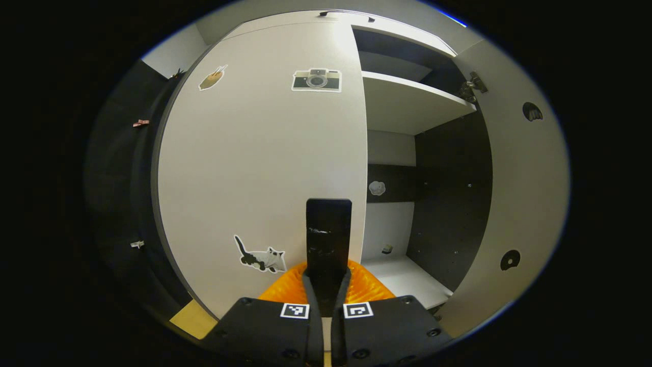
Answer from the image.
<question>Give me the depth of the spot at pixel (381, 266). A rough figure will do.</question>
<answer>39 cm</answer>
<question>Relative to the camera, is the spot at pixel (279, 197) farther off than the spot at pixel (437, 103)? Return a boolean.</question>
<answer>false</answer>
<question>camera to the spot at pixel (233, 116) longer than camera to the spot at pixel (403, 173)? Return a boolean.</question>
<answer>false</answer>
<question>Work out how far the spot at pixel (310, 192) is from the camera's viewpoint. A rough figure will do.</question>
<answer>14 cm</answer>
<question>Between the spot at pixel (310, 192) and the spot at pixel (437, 103), what's the distance? A rough figure will do.</question>
<answer>28 cm</answer>
<question>Distance of the spot at pixel (231, 129) from the lens? A rough figure will do.</question>
<answer>13 cm</answer>
